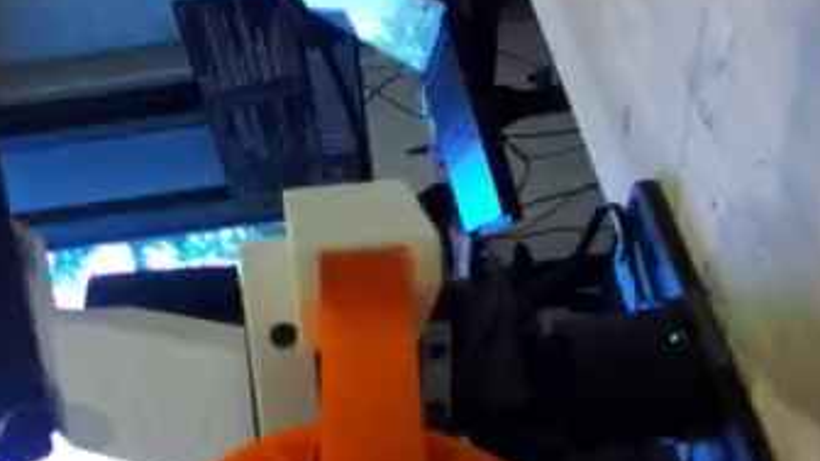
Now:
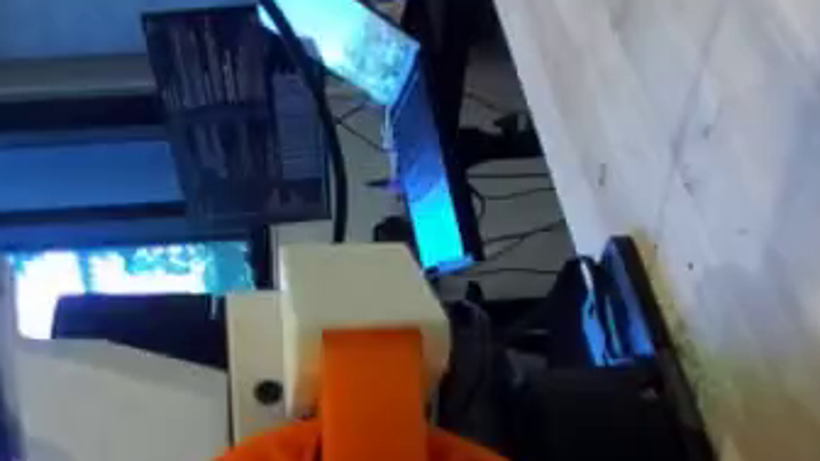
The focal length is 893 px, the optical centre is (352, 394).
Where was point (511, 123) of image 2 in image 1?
[544, 78]
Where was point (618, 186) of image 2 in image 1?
[641, 129]
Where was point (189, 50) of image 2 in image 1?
[221, 32]
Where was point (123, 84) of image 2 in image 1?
[160, 73]
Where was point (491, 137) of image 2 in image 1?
[523, 93]
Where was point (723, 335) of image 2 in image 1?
[748, 269]
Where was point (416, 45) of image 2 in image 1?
[442, 6]
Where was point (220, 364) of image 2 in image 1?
[240, 318]
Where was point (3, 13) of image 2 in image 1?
[40, 12]
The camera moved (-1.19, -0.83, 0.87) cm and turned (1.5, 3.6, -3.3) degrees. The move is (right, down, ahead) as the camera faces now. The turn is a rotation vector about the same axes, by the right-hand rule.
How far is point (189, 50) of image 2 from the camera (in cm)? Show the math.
In image 1: (221, 32)
Lens distortion: small
Without the rotation = (221, 32) rotated by (-1.5, -3.6, 3.3) degrees = (185, 47)
Disparity in x = 185 - 189 = -4 px, too small to triangulate
Estimated depth ≈ 192.8 cm
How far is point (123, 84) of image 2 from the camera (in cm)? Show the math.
In image 1: (160, 73)
Lens distortion: small
Without the rotation = (160, 73) rotated by (-1.5, -3.6, 3.3) degrees = (121, 82)
Disparity in x = 121 - 123 = -2 px, too small to triangulate
Estimated depth ≈ 371.1 cm
